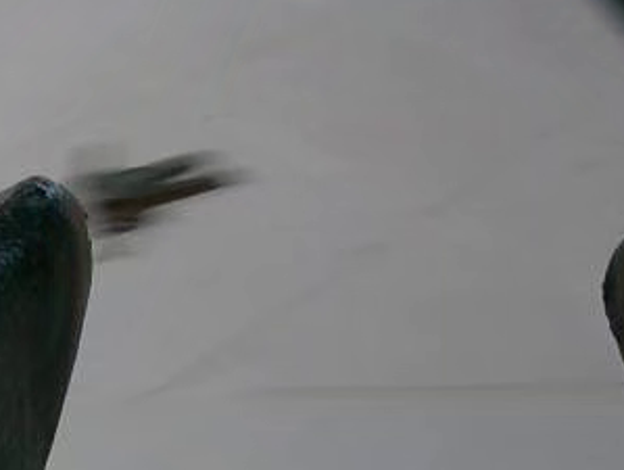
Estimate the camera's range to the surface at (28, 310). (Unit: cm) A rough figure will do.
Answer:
Approximately 8 cm.
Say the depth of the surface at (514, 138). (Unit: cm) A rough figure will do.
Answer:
Approximately 32 cm.
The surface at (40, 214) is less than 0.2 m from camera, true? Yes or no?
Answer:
Yes.
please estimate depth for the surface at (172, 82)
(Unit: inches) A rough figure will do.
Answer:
Approximately 13 in.
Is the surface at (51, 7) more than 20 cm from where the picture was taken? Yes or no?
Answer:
Yes.
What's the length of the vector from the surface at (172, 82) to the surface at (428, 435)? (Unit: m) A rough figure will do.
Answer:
Approximately 0.18 m.
